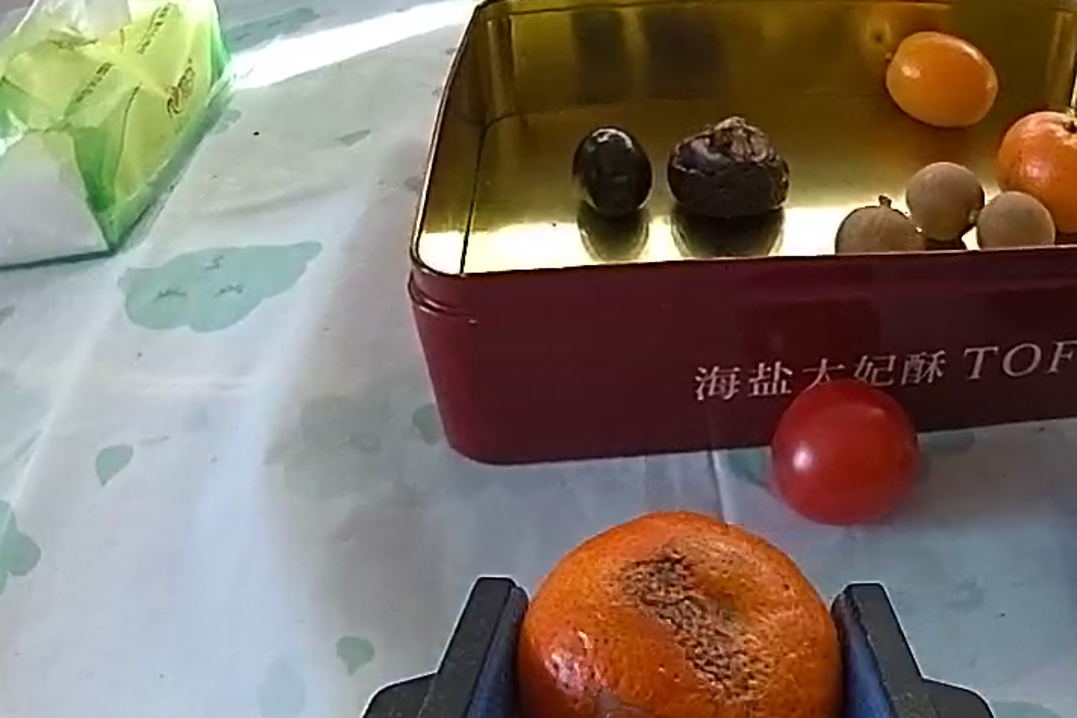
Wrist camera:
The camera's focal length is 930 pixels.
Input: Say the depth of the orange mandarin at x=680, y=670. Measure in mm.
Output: approximately 98 millimetres
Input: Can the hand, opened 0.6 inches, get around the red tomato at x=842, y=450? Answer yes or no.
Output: no
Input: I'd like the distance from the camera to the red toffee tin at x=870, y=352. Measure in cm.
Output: approximately 19.8 centimetres
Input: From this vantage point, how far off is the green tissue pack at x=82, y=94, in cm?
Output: approximately 27.0 centimetres
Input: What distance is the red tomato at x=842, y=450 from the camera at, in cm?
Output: approximately 18.3 centimetres
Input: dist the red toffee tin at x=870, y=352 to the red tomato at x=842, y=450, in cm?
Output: approximately 2.6 centimetres
